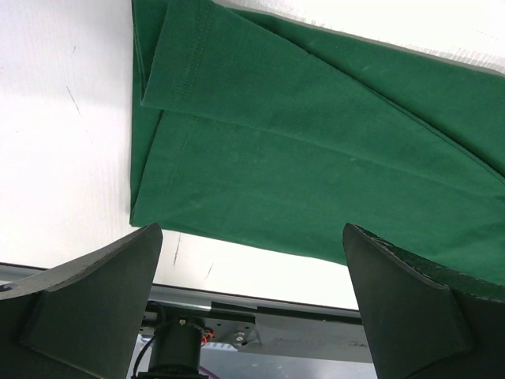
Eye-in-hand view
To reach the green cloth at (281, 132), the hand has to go right.
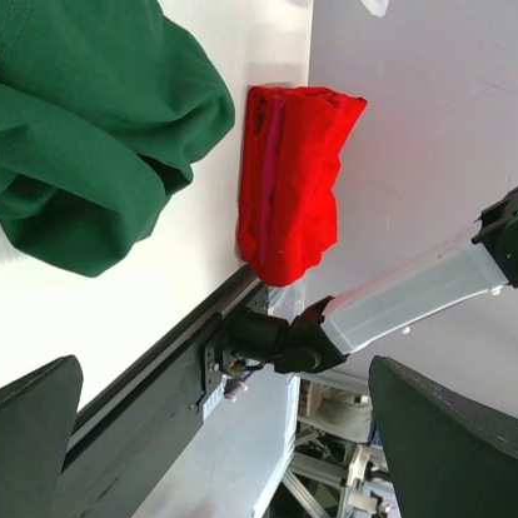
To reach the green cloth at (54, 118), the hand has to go left.
